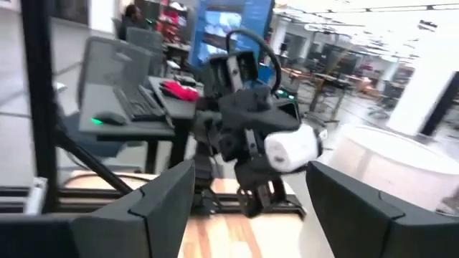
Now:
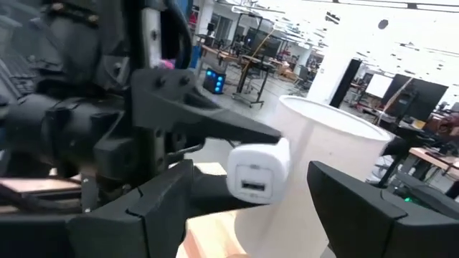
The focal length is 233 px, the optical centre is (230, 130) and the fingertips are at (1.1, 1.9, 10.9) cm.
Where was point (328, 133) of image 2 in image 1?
[386, 163]
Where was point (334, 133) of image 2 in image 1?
[391, 163]
